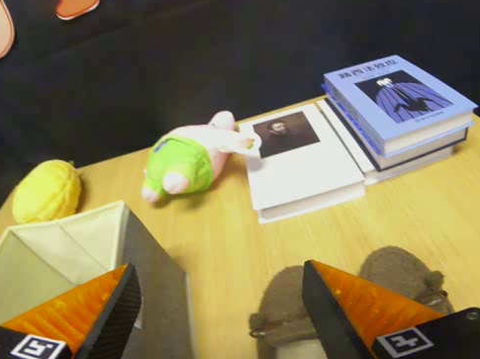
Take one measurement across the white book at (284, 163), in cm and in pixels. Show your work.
True span: about 16.3 cm
Edges: (247, 175), (346, 145)
Span in pixels = sqrt((346 - 247)^2 + (175 - 145)^2) = 103 px
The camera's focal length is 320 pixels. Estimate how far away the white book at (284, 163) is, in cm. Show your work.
Distance from the camera = focal length * true span / span in pixels = 320 * 16.3 / 103 = 50.6 cm
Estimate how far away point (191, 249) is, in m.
0.437
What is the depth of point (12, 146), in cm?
86.3
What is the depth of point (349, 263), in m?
0.327
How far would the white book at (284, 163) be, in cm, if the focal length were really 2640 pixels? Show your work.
Distance from the camera = focal length * true span / span in pixels = 2640 * 16.3 / 103 = 417.8 cm
